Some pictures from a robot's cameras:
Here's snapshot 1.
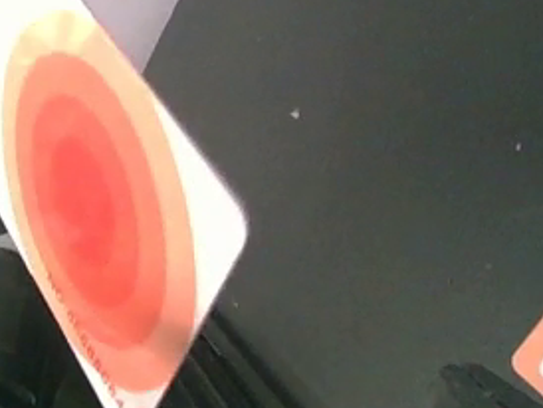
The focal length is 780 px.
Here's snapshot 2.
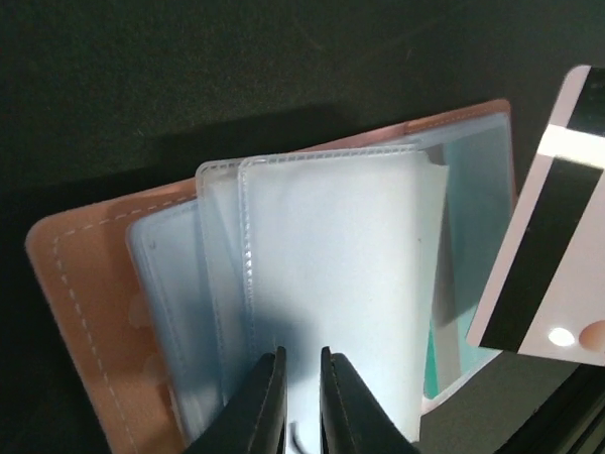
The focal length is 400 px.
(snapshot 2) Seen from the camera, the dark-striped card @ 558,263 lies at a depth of 10 centimetres.
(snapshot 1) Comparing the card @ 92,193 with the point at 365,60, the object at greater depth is the point at 365,60.
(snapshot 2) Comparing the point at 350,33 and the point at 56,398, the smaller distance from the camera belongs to the point at 56,398.
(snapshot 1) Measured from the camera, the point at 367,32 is 44 centimetres away.
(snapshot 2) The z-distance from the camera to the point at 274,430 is 7 centimetres.
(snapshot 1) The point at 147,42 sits 73 centimetres from the camera.
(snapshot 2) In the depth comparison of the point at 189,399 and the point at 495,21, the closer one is the point at 189,399.
